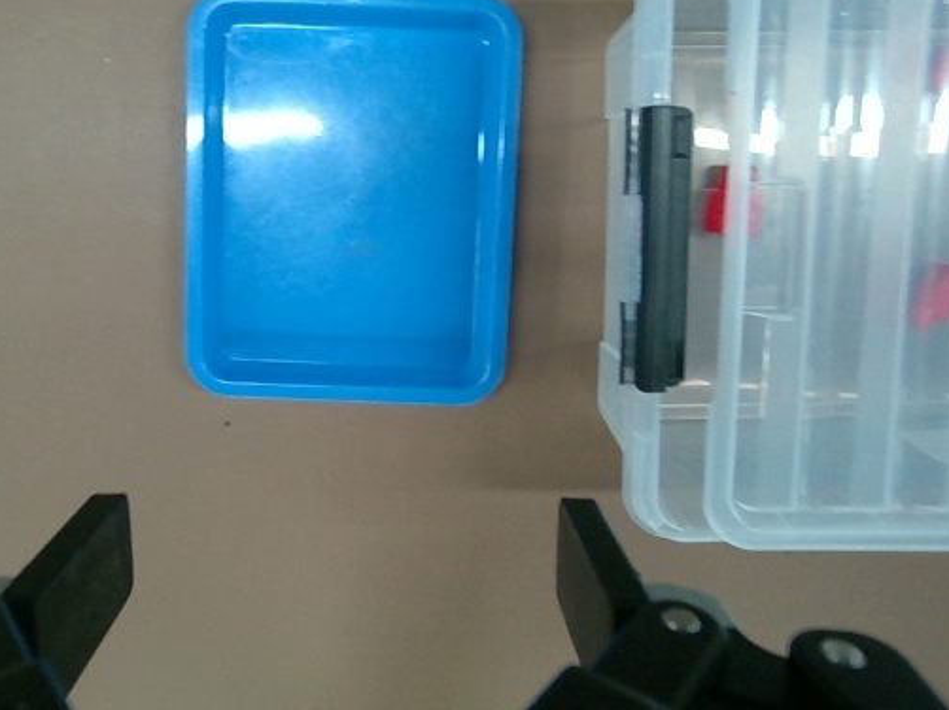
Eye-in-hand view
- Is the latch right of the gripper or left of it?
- Looks like right.
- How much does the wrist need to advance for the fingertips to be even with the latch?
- 0.291 m along the approach axis.
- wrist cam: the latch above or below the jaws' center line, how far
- Jog 0.046 m up.
